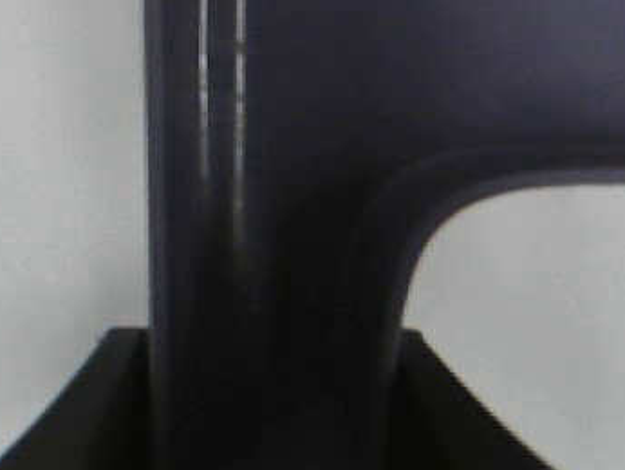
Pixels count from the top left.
[request] Estimate the distance between the camera and the spot at (69, 44).
Options: 12 cm | 28 cm | 42 cm | 18 cm
[reply] 18 cm
[request] Is the spot at (504, 431) out past 14 cm from the camera?
Options: Yes | No
[reply] No
[request] Tell me how far it is between the spot at (609, 257) and the spot at (69, 44).
Options: 12 cm | 7 cm | 2 cm | 4 cm
[reply] 12 cm
[request] dist the spot at (114, 127) to the spot at (324, 465)?
Options: 17 cm | 9 cm
[reply] 9 cm
[request] Is the spot at (324, 465) in front of the spot at (609, 257), as seen from the camera?
Options: No | Yes
[reply] Yes
[request] distance between the spot at (586, 228) and the spot at (504, 431)?
Options: 58 cm | 20 cm | 11 cm | 34 cm
[reply] 11 cm
[request] Who is nearer to the camera, the spot at (114, 127) or the spot at (123, 385)?
Options: the spot at (114, 127) | the spot at (123, 385)
[reply] the spot at (123, 385)
[request] The spot at (586, 228) — depth?
Options: 20 cm | 29 cm | 14 cm
[reply] 20 cm
